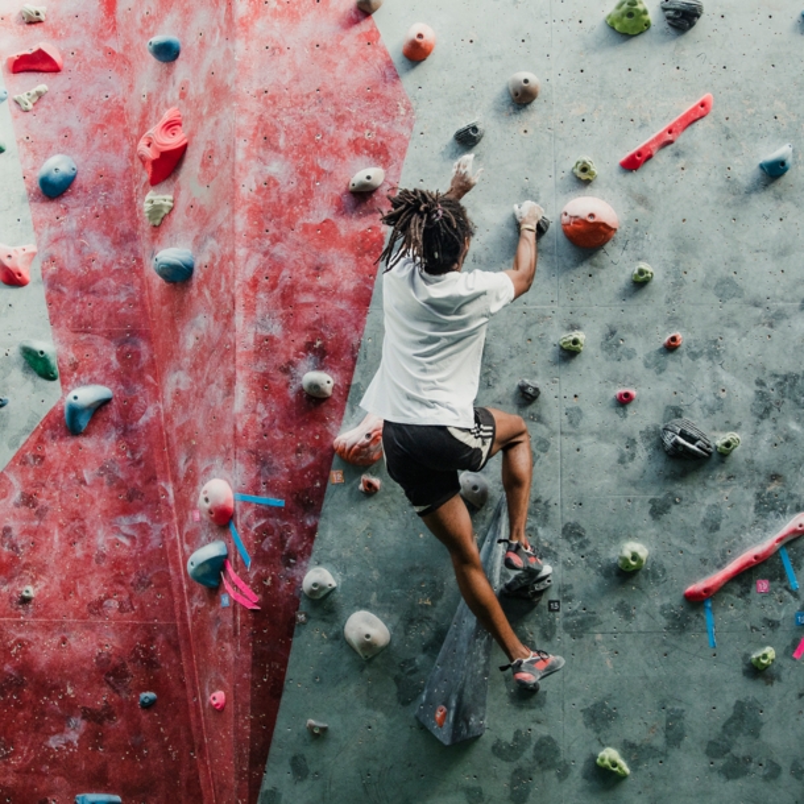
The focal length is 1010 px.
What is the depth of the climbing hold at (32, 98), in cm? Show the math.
Edge pixels: (14, 101), (47, 86)
True size ~ 18.0 cm
Size in pixels = sqrt((47 - 14)**2 + (101 - 86)**2) = 36 px
Depth = focal length * true size / size in pixels = 1010 * 18.0 / 36 = 505.0 cm
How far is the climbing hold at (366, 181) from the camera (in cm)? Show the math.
Edge pixels: (349, 181), (384, 178)
True size ~ 14.7 cm
Size in pixels = sqrt((384 - 349)**2 + (181 - 178)**2) = 35 px
Depth = focal length * true size / size in pixels = 1010 * 14.7 / 35 = 424.2 cm
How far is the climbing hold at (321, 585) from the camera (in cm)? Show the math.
Edge pixels: (304, 594), (331, 573)
True size ~ 14.3 cm
Size in pixels = sqrt((331 - 304)**2 + (594 - 573)**2) = 34 px
Depth = focal length * true size / size in pixels = 1010 * 14.3 / 34 = 424.8 cm
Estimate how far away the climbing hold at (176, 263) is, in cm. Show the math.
Edge pixels: (152, 265), (194, 265)
True size ~ 18.2 cm
Size in pixels = 194 - 152 = 42 px
Depth = focal length * true size / size in pixels = 1010 * 18.2 / 42 = 437.7 cm
